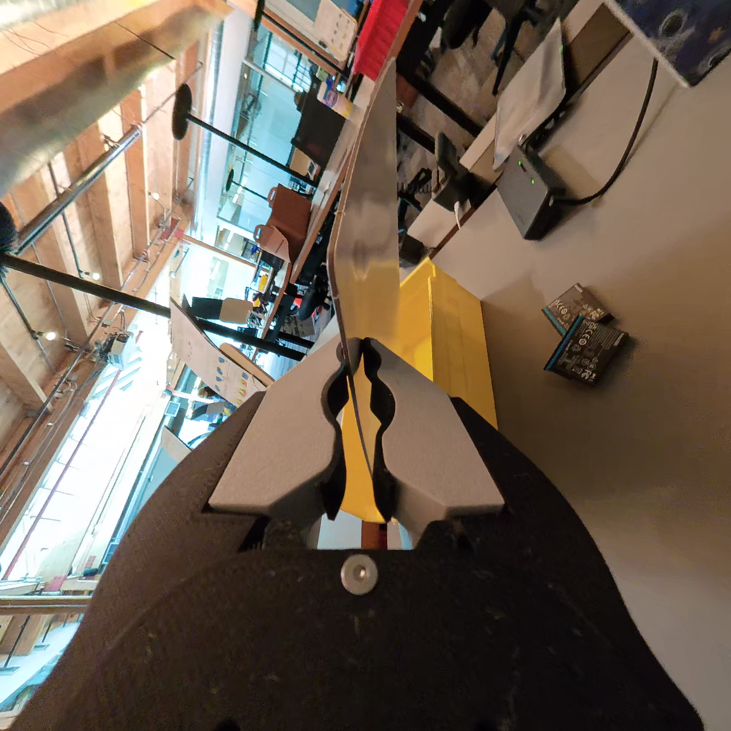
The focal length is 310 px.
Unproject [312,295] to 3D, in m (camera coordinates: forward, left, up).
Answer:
(2.893, 0.501, 0.663)

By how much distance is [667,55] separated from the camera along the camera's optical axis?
10.11 inches

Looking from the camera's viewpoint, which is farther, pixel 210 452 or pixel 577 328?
pixel 577 328

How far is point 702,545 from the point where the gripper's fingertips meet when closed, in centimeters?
24.1

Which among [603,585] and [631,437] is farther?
[631,437]

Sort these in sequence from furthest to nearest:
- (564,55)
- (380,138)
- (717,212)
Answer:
(564,55)
(717,212)
(380,138)

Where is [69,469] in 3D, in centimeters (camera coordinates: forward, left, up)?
(499.1, 481.7, -169.4)

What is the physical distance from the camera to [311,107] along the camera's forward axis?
80.08 inches

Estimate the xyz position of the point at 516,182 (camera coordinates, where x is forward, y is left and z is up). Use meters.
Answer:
(0.386, -0.190, 0.230)

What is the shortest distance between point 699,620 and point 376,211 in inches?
11.38

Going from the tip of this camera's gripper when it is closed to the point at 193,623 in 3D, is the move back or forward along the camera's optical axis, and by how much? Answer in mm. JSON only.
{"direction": "back", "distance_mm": 108}

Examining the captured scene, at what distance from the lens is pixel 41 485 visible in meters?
4.41

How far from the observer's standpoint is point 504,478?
70mm

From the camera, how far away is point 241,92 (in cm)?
487.1

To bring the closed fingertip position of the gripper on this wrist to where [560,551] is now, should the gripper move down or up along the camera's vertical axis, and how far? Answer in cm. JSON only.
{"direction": "down", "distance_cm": 4.9}

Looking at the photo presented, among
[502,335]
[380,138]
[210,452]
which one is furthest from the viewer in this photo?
[502,335]

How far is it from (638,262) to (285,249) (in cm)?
221.8

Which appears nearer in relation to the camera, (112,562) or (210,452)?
(112,562)

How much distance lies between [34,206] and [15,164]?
1761 mm

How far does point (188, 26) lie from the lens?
12.375ft

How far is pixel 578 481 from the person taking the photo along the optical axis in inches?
10.08

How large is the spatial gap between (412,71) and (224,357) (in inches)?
60.34

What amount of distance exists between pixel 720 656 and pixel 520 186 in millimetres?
433

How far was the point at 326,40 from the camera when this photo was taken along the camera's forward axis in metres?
3.35

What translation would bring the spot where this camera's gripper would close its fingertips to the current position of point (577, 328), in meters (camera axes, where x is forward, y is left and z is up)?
(0.117, -0.187, 0.018)

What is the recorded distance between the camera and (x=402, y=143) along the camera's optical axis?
10.481 feet

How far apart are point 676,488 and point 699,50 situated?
349 mm
